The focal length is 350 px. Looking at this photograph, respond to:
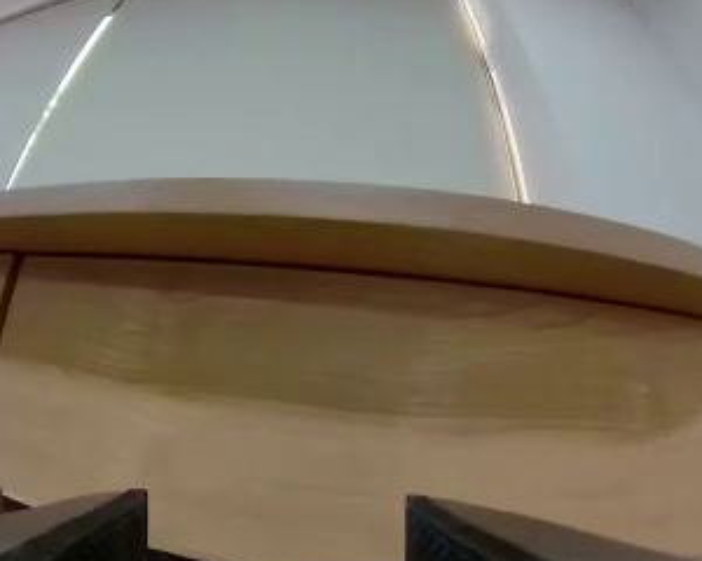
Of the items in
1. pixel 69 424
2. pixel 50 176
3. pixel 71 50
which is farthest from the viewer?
pixel 71 50

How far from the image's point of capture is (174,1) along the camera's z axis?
55.14 inches

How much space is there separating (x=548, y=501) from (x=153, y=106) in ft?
4.681

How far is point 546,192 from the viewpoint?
3.268 feet

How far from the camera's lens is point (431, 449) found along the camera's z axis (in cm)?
11.5

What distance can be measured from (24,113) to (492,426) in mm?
1875

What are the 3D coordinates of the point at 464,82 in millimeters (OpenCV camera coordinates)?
(447, -740, 1278)

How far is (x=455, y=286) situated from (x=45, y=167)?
1.440 meters

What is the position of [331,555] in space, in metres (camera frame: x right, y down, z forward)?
(-0.002, 0.093, 0.099)

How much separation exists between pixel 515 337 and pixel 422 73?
140.1cm

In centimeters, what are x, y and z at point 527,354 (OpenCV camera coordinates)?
(6.7, 2.6, 13.0)

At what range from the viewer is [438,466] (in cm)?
11.3

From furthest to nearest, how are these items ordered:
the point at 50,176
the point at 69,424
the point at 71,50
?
1. the point at 71,50
2. the point at 50,176
3. the point at 69,424

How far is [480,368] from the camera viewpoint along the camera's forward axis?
0.414 feet

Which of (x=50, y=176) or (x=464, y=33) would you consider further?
(x=464, y=33)

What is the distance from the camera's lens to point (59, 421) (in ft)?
0.331

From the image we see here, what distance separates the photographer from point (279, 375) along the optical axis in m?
0.118

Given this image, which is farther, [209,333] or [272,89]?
[272,89]

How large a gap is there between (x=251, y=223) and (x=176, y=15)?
191.0 cm

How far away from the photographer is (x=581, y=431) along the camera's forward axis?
122 millimetres

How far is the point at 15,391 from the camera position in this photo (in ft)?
0.332

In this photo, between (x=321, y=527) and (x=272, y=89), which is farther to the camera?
(x=272, y=89)

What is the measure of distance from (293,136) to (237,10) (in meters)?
0.901
